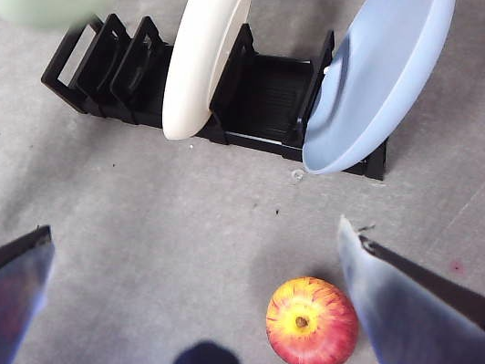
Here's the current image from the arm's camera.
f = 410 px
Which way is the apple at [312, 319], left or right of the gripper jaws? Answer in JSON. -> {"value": "right"}
